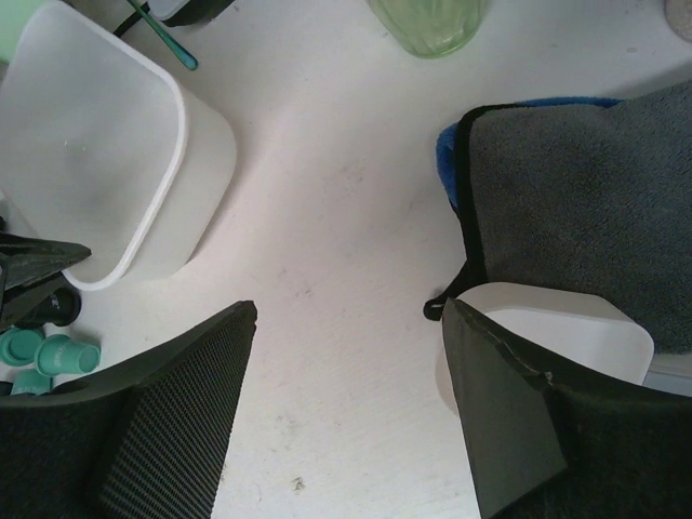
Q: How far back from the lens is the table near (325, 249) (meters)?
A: 0.297 meters
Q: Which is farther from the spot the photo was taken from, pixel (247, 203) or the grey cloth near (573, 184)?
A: Pixel (247, 203)
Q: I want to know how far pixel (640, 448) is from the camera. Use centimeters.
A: 5.1 centimeters
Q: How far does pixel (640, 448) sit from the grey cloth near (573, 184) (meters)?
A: 0.176 meters
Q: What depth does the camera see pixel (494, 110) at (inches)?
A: 9.0 inches
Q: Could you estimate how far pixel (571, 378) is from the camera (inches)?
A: 3.1 inches
